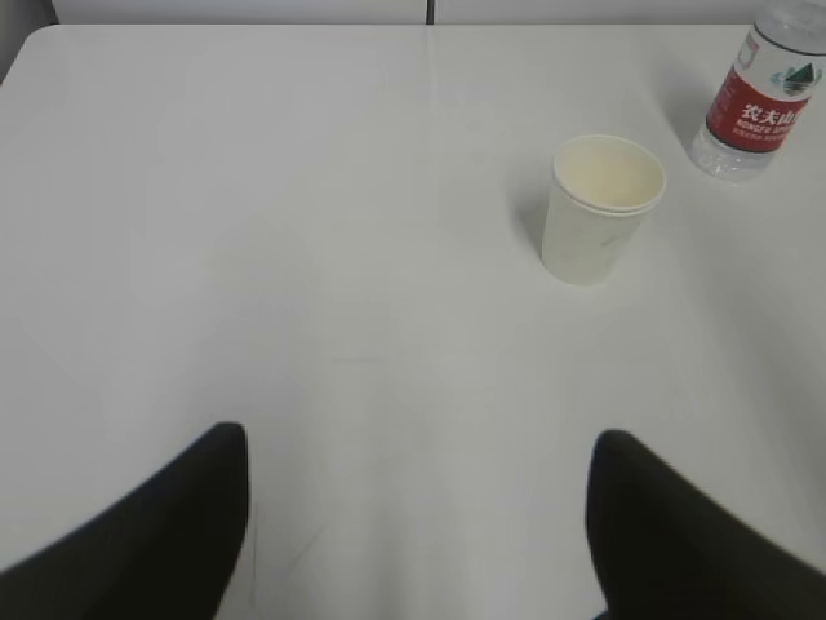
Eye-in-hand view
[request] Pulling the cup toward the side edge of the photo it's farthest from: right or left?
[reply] Left.
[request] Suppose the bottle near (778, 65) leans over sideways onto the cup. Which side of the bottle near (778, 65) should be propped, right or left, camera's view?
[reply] Left.
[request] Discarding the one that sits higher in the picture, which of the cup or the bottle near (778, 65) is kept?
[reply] The cup.
